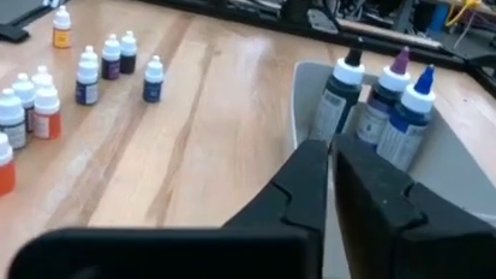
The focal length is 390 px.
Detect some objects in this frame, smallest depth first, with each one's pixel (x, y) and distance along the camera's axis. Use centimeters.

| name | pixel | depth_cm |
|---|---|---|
| orange paint bottle | [47, 119] | 30.9 |
| glue bottle with blue cap | [399, 143] | 35.1 |
| glue bottle with black cap | [342, 90] | 36.1 |
| glue bottle with purple cap | [383, 96] | 37.1 |
| dark blue paint bottle | [154, 76] | 39.4 |
| purple paint bottle | [111, 52] | 41.1 |
| glue bottle with black cap | [127, 42] | 42.7 |
| yellow paint bottle | [61, 22] | 44.5 |

